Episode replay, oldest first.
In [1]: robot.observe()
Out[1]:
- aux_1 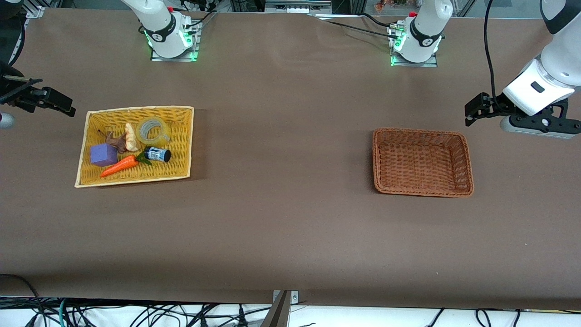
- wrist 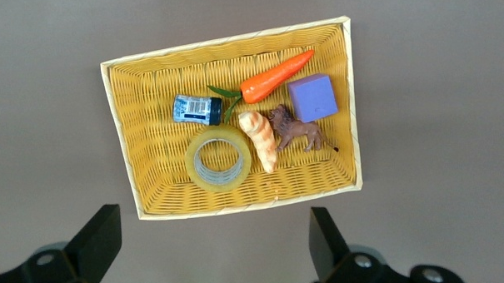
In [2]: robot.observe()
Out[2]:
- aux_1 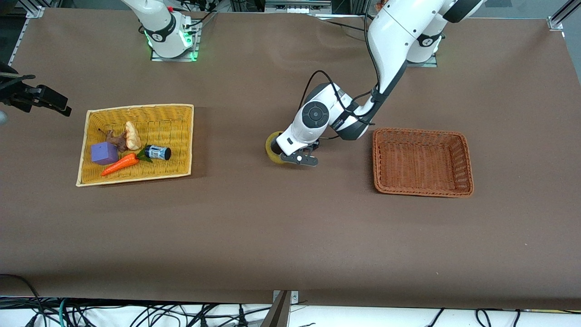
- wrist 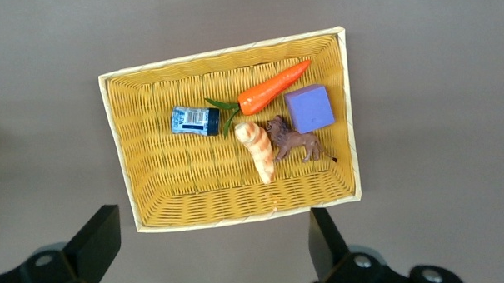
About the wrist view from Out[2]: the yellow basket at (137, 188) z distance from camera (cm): 55.6
